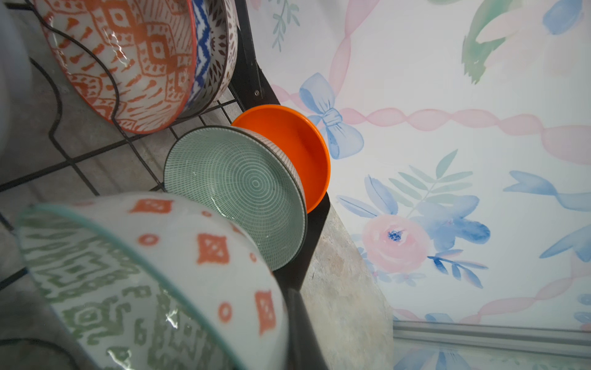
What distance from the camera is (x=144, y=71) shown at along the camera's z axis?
0.17 meters

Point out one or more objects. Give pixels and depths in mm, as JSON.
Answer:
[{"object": "orange-white patterned bowl", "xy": [128, 64], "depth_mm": 167}, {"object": "white-black patterned bowl", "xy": [221, 44], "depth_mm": 136}, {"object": "plain orange bowl", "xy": [297, 141], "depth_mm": 199}, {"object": "mint green bowl", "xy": [236, 189], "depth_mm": 175}]

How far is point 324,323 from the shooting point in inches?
11.70

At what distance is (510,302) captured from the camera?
1.249 ft

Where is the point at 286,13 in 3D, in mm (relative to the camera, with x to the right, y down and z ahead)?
(9, -237, 306)

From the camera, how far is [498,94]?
26.1 cm

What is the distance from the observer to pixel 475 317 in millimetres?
425

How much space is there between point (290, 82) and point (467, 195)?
0.33 metres

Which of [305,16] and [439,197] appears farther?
[439,197]

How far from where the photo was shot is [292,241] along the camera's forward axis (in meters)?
0.15

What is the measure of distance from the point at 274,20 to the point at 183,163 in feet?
0.92

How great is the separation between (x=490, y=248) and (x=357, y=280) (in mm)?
227

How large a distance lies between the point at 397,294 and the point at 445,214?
0.745ft

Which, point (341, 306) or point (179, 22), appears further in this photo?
point (341, 306)

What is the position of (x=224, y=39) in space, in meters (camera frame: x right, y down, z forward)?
(-0.037, -0.090, 0.136)

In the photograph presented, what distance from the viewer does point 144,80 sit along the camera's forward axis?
171mm

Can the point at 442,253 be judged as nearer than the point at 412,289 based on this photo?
Yes

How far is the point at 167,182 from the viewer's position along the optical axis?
0.16 m
